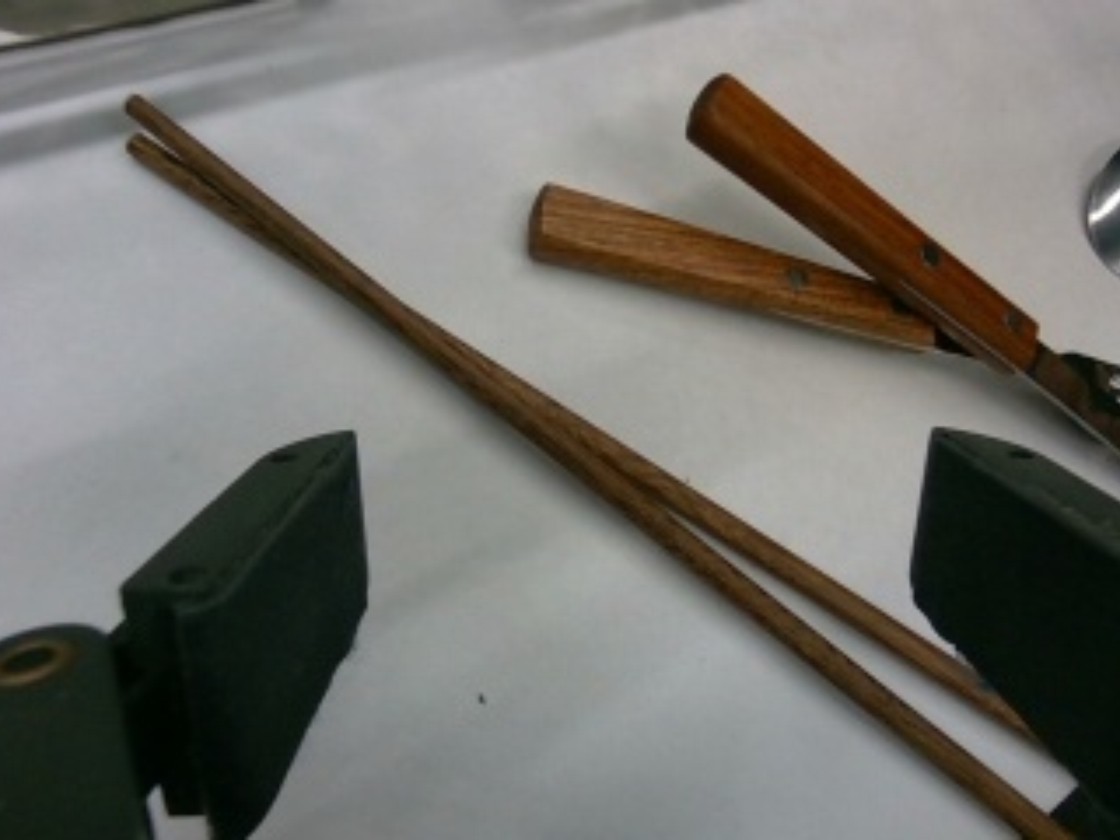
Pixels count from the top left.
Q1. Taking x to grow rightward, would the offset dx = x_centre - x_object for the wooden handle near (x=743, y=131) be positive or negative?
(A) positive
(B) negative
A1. (B)

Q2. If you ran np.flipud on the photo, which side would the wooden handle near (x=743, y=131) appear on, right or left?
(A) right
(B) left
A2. (A)

